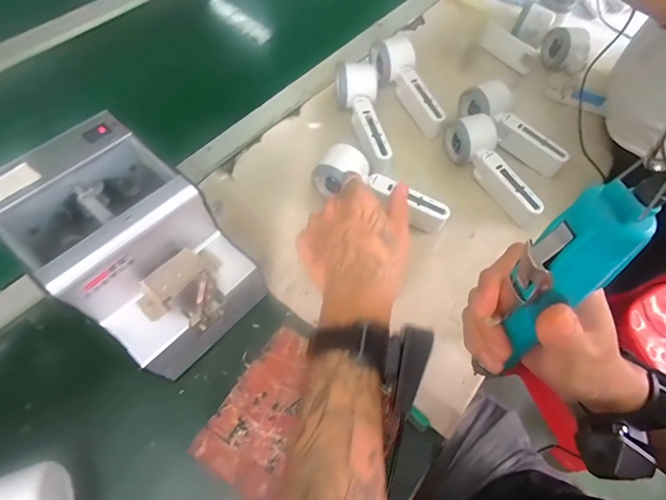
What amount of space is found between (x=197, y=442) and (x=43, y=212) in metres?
0.22

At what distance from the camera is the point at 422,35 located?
636mm

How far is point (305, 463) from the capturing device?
10.17 inches

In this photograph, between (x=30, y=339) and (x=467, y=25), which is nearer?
(x=30, y=339)

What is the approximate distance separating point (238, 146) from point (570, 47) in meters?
0.53

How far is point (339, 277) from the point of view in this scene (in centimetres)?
32.5

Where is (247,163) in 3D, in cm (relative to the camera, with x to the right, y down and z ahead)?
(-10.7, -11.0, 51.4)

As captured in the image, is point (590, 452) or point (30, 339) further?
point (30, 339)

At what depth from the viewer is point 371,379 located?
0.29m

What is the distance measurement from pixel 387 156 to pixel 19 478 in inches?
17.68

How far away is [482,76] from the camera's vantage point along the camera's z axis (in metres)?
0.59

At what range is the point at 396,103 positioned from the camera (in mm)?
573

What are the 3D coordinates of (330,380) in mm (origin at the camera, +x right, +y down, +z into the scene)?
(-1, 96, 289)

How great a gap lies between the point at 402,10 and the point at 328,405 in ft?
2.19

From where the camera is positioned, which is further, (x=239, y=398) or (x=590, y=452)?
(x=239, y=398)

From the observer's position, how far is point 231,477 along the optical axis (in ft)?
1.07

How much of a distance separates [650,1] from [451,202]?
28.3 centimetres

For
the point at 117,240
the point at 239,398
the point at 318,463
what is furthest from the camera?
the point at 239,398

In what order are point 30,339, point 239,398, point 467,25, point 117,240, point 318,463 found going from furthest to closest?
point 467,25 → point 30,339 → point 239,398 → point 117,240 → point 318,463

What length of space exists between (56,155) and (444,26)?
1.944 ft

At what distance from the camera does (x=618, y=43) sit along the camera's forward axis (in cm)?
64.1

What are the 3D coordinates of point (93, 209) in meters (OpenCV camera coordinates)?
(-0.188, -0.032, 0.333)

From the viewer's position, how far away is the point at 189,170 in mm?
501
